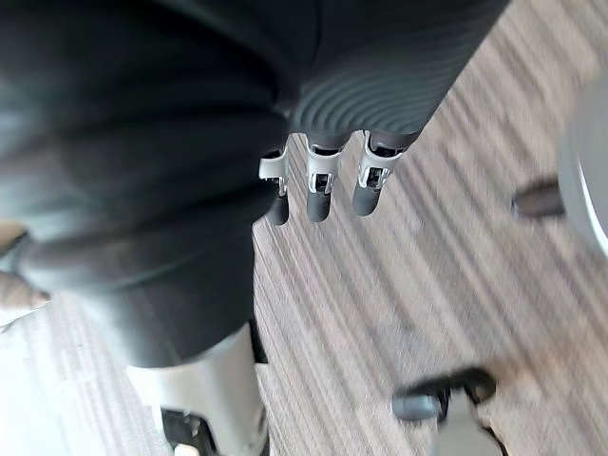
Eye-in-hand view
<question>Compare the spot at pixel (490, 217) with the spot at pixel (38, 380): which one is closer to the camera? Answer in a sentence.</question>
<answer>In the depth comparison of the spot at pixel (490, 217) and the spot at pixel (38, 380), the closer one is the spot at pixel (490, 217).</answer>
<question>Distance from the spot at pixel (38, 380) to the spot at pixel (162, 358)? Answer in cm. Answer in a sentence.</question>
<answer>The segment joining the spot at pixel (162, 358) and the spot at pixel (38, 380) has a length of 156.6cm.</answer>
<question>In this picture, how far from the camera is the spot at pixel (162, 358)? Answer in cm. Answer in a sentence.</question>
<answer>The spot at pixel (162, 358) sits 6.2cm from the camera.</answer>
